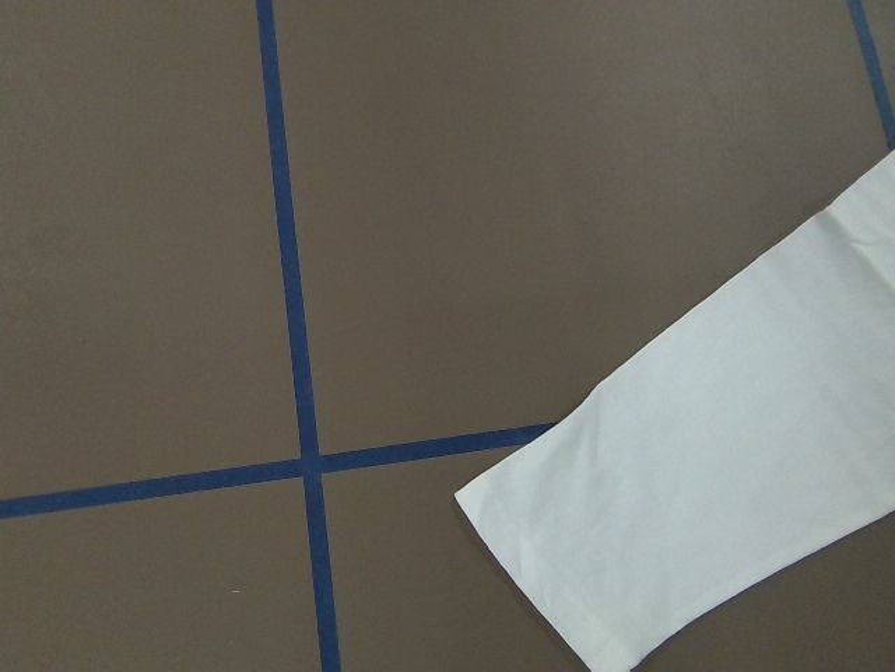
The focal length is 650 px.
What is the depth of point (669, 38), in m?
0.43
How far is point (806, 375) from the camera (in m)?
0.39
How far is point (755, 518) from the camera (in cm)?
37.4
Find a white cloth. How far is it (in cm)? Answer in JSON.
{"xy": [734, 448], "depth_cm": 38.0}
